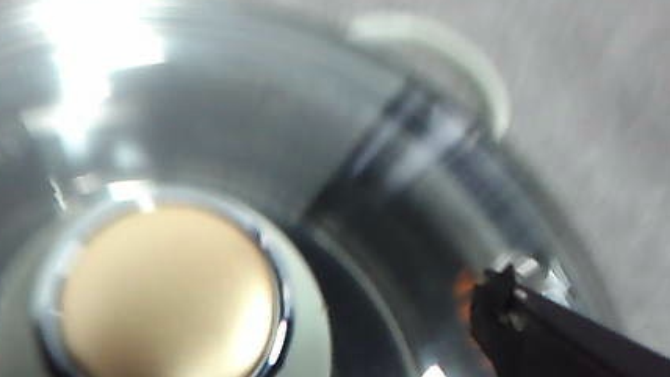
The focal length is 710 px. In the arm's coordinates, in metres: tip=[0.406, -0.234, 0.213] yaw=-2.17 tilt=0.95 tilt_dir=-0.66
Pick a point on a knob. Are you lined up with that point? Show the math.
Knob: pixel (168, 312)
Where the gripper would land if lowered vertically: (235, 308)
Error right in the picture ≈ -0.013 m
Error up in the picture ≈ -0.002 m
Picture right, in the arm's axes = (cos(yaw), sin(yaw)) = (cos(-2.17), sin(-2.17)) = (-0.564, -0.826)
Picture up, in the arm's axes = (-sin(yaw), cos(yaw)) = (0.826, -0.564)
Move = error right · picture right + error up · picture up = -0.013 · (-0.564, -0.826) + (-0.002) · (0.826, -0.564) = (0.006, 0.012) m
Target = tip + move = (0.406, -0.234) + (0.006, 0.012) = (0.412, -0.222) m
Length of the move = √(0.006² + 0.012²) = 0.013 m
Lined up (within 0.02 m)? 0.013 < 0.02, so yes
